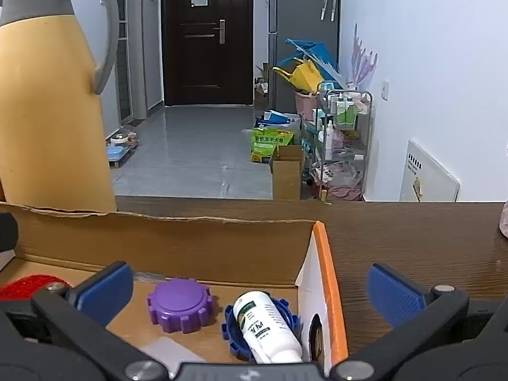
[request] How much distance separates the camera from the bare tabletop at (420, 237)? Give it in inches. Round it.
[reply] 15 inches
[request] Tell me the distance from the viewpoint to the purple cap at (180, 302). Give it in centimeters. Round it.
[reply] 26 centimeters
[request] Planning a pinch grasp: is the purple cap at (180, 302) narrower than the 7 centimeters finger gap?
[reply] yes
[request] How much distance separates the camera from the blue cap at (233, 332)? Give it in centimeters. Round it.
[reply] 23 centimeters
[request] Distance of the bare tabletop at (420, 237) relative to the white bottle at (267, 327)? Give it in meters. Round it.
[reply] 0.25 meters
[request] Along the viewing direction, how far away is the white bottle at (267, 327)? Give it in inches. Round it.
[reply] 8 inches
